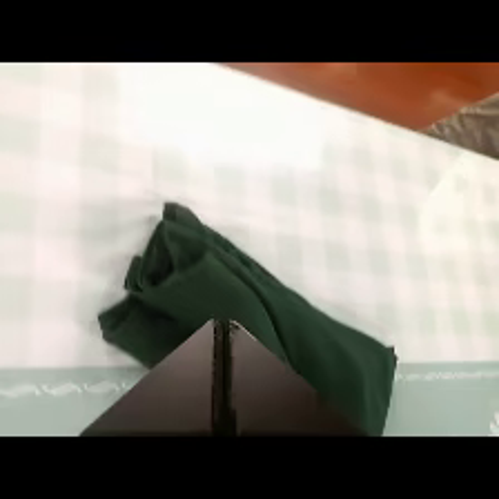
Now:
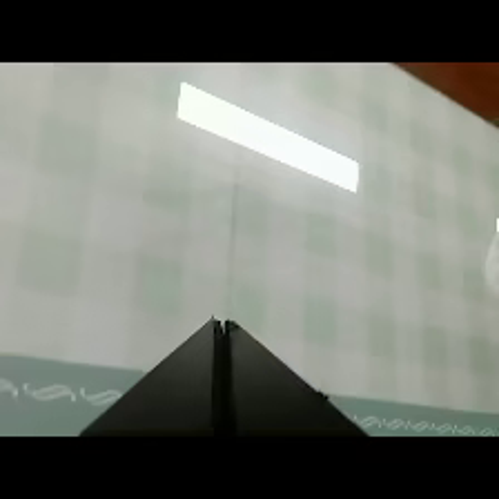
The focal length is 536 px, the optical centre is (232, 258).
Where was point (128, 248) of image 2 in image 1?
[68, 270]
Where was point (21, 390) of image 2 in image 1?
out of view
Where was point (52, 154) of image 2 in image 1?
out of view
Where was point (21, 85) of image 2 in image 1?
out of view
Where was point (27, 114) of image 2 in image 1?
out of view
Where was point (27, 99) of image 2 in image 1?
out of view
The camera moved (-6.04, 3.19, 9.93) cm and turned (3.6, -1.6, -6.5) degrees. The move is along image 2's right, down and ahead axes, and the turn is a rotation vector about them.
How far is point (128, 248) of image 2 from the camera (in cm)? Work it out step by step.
Match in image 1: (68, 270)
Lens distortion: small
Corrected for the turn = (68, 270) rotated by (-3.6, 1.6, 6.5) degrees = (82, 286)
Parallax in x = 82 - 128 = -46 px
Pixels from centre = 82 - 232 = -150 px
Depth = (focal length * move right - pixels from centre * move ahead) / parallax = (536 * (-6.04) - (-150) * 9.93) / (-46) = (-3237.44 - (-1489.5)) / (-46) = -1747.94 / (-46) = 38.0 cm
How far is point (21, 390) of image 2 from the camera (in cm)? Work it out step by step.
Match in image 1: out of view, so can't triangulate
Depth by eye: about 31.5 cm
